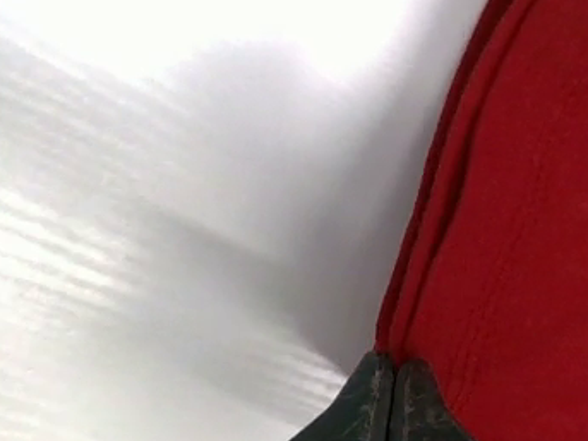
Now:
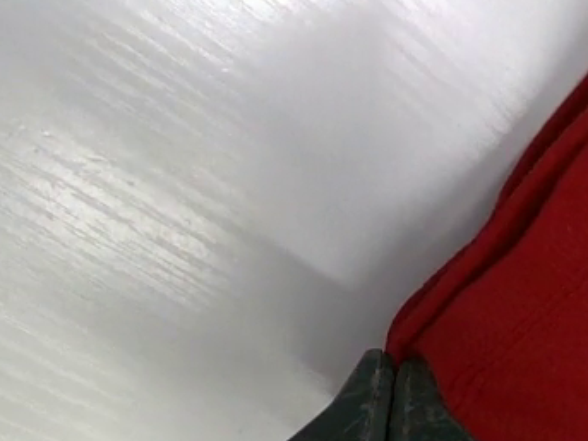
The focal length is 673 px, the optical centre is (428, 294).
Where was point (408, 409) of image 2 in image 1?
on the gripper
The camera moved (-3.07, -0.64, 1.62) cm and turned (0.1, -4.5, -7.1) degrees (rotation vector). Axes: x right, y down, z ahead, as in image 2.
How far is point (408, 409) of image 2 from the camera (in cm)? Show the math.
Same point in image 1: it moves with the camera, so can't triangulate
Estimated depth ≈ 10.8 cm
